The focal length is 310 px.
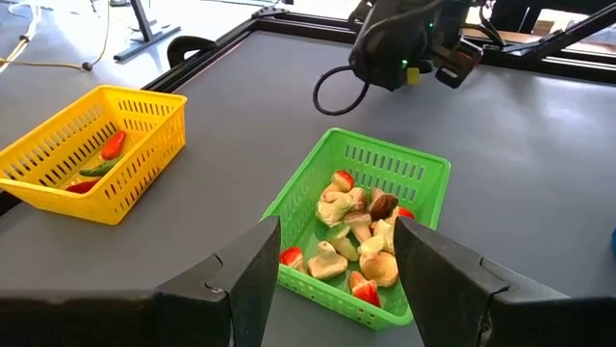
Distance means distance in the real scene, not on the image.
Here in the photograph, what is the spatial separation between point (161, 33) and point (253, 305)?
338.6 centimetres

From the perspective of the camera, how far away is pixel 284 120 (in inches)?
15.93

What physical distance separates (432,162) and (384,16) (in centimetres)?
14.3

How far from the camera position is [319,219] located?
27.4 centimetres

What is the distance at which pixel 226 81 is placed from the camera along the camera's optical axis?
0.48 meters

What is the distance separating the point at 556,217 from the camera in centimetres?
29.3

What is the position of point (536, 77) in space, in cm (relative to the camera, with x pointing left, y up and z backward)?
(-35.7, 15.7, -48.8)

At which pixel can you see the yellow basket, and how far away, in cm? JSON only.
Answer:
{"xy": [96, 149], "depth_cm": 35.2}

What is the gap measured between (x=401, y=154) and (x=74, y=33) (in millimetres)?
3708

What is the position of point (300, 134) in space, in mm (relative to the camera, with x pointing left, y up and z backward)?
(13, 52, -384)

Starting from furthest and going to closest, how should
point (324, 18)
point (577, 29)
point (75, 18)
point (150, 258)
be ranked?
point (75, 18), point (324, 18), point (577, 29), point (150, 258)

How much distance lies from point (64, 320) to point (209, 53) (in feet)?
1.83

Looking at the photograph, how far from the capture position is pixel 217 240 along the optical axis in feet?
0.90

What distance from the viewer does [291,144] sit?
0.37 m

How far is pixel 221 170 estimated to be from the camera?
13.33 inches

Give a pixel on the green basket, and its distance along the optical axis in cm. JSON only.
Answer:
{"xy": [423, 169], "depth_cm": 27.4}

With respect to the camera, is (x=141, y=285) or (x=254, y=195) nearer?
(x=141, y=285)

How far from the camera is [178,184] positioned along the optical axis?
0.32m

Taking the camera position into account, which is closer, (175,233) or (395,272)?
(395,272)
